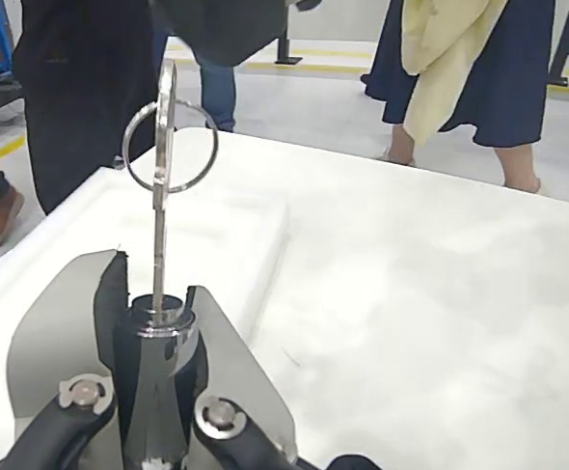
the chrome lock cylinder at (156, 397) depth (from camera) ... 0.098m
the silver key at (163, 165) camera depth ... 0.103m
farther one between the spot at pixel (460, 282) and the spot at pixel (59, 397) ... the spot at pixel (460, 282)
